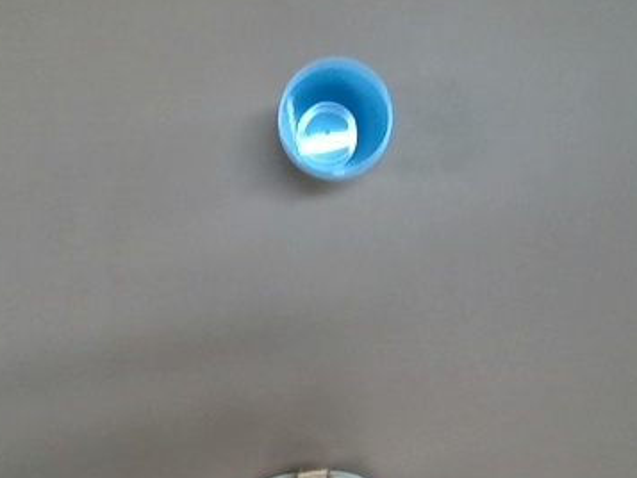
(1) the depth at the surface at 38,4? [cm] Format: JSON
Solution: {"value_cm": 59.8}
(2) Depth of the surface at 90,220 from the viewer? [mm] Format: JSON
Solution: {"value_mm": 605}
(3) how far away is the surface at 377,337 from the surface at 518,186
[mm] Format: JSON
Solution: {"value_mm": 182}
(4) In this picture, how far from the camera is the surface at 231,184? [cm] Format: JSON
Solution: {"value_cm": 60.9}
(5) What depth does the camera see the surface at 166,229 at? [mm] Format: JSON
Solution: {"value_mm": 608}
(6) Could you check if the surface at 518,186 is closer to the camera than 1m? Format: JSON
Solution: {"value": true}
